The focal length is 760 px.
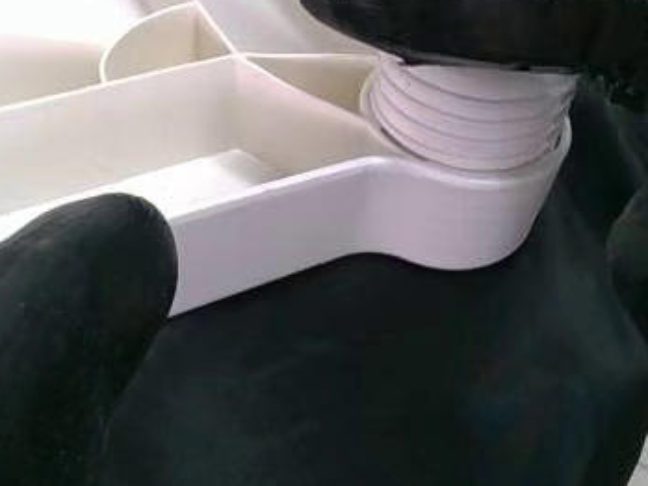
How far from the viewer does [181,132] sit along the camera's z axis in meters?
0.20

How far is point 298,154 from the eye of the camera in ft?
0.66

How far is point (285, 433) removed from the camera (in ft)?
0.53

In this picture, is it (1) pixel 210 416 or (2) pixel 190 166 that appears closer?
(1) pixel 210 416

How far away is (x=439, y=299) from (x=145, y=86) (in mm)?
90

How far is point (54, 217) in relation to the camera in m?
0.08

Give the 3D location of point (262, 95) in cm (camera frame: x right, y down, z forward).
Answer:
(-1.6, -3.8, 19.4)

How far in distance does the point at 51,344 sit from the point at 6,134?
12.0cm

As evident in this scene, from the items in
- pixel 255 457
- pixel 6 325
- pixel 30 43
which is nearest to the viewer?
pixel 6 325

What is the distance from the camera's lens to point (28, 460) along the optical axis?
0.06 meters

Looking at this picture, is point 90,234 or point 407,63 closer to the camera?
point 90,234

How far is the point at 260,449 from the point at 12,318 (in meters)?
0.10

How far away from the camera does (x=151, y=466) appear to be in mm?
156

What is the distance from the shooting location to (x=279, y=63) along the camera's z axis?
0.20m

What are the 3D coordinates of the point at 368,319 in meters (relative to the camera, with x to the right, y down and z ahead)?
(0.011, 0.018, 0.184)

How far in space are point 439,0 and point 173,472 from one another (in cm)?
10.6

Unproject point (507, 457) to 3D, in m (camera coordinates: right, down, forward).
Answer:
(0.039, 0.045, 0.164)

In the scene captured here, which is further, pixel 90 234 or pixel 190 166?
pixel 190 166

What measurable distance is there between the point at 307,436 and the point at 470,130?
0.251 feet

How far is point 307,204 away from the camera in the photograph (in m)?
0.18

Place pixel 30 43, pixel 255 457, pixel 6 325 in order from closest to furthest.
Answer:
1. pixel 6 325
2. pixel 255 457
3. pixel 30 43

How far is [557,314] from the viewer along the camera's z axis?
191mm

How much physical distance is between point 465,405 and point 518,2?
8.8 cm
